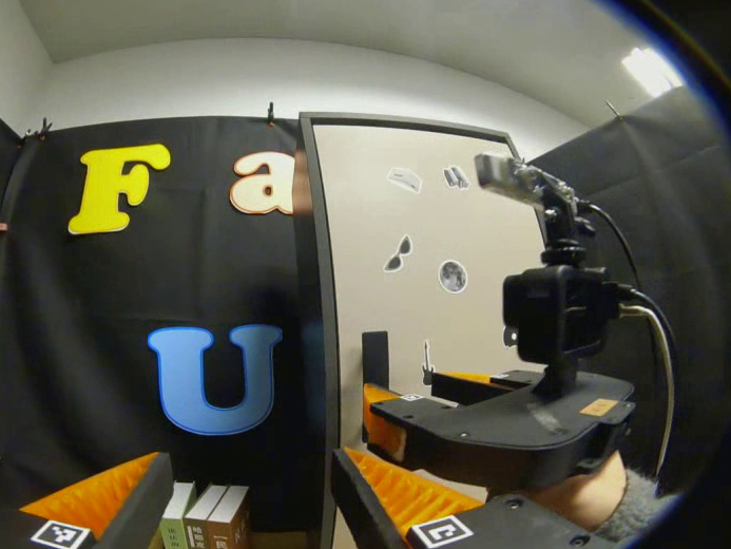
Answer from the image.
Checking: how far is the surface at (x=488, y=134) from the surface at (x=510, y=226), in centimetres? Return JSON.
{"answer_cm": 18.7}
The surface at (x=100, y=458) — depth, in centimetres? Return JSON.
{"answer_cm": 49.2}
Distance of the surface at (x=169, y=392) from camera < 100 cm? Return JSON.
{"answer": true}
